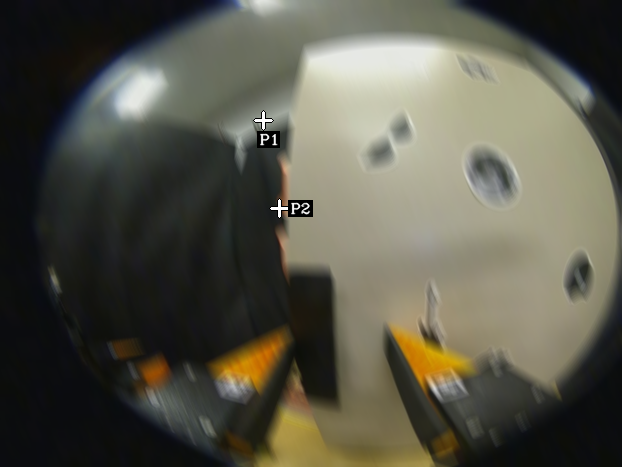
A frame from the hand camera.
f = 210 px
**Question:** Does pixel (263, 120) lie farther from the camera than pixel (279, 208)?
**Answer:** Yes

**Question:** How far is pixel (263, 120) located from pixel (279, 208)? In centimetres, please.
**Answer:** 119.9 cm

